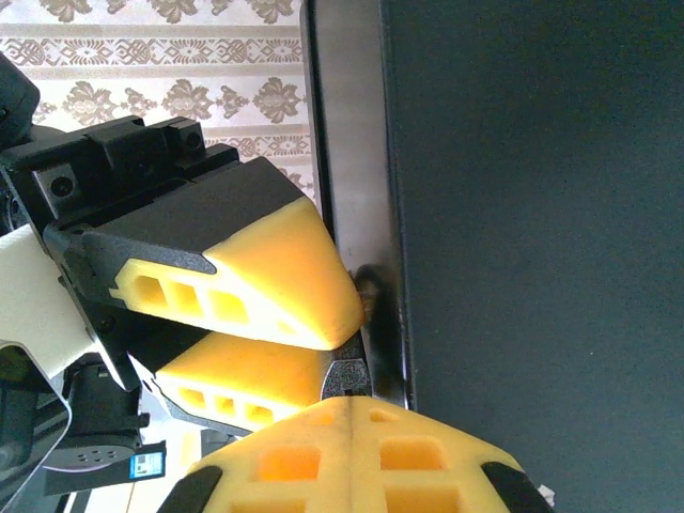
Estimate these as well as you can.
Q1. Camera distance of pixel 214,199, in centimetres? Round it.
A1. Close to 11 cm.

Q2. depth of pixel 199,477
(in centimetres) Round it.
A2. Roughly 6 cm from the viewpoint.

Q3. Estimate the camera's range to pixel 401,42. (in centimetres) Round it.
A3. Roughly 8 cm from the viewpoint.

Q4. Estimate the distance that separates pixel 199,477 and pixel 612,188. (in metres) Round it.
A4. Around 0.10 m.

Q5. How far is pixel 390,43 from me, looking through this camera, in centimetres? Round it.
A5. Roughly 8 cm from the viewpoint.

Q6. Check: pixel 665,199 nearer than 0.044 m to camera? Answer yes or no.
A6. no

